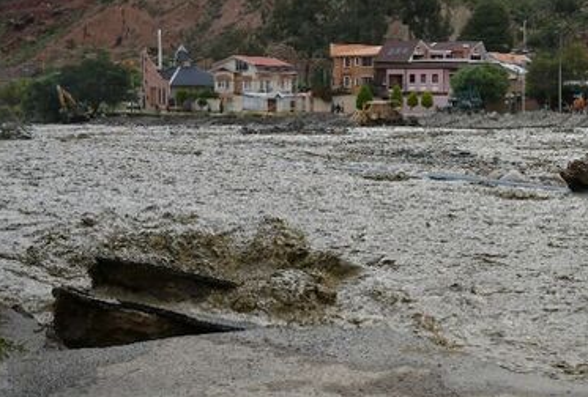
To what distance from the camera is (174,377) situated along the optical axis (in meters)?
5.11

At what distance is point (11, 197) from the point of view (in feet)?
55.6

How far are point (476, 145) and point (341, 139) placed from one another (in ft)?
28.0

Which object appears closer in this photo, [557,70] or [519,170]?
[519,170]

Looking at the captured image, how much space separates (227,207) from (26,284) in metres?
6.25

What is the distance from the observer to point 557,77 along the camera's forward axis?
63.2 metres

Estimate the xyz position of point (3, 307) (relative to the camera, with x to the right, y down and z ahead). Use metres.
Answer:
(-1.98, 0.77, 7.15)

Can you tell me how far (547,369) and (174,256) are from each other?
5363mm

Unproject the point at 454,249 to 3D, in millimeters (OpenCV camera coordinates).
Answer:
(1681, 536, 10018)

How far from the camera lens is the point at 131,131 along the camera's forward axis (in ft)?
172

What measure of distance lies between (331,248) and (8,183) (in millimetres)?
11289

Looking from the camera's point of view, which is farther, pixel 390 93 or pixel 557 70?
pixel 390 93

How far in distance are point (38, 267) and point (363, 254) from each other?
3.08 meters

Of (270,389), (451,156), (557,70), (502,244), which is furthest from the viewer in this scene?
(557,70)

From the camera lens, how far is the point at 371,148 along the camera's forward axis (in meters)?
30.7

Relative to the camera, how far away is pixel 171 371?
5.23 metres

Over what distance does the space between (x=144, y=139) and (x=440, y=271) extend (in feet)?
113

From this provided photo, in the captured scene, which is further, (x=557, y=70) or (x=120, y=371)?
(x=557, y=70)

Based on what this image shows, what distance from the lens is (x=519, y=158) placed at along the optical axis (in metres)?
23.9

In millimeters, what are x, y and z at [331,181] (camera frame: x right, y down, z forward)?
(759, -322, 18996)

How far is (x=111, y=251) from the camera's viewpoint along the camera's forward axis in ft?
34.0

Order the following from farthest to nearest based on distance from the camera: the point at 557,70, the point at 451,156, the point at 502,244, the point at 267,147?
1. the point at 557,70
2. the point at 267,147
3. the point at 451,156
4. the point at 502,244

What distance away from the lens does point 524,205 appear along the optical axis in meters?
13.9
